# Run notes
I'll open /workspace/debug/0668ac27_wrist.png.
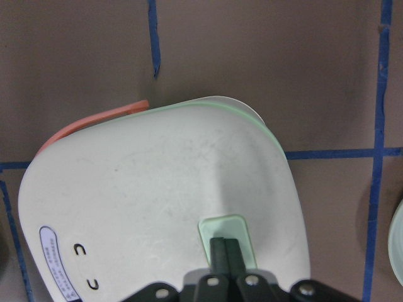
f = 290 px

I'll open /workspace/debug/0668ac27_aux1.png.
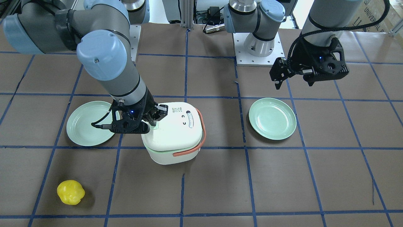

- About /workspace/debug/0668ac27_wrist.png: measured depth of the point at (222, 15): 12.3 inches
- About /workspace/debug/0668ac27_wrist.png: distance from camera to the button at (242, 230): 6.5 inches
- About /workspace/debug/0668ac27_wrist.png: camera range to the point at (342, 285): 14.5 inches
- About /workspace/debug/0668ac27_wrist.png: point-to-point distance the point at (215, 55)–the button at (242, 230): 8.6 inches
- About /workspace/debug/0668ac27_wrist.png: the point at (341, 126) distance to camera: 12.7 inches
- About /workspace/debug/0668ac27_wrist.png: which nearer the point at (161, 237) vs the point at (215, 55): The point at (161, 237)
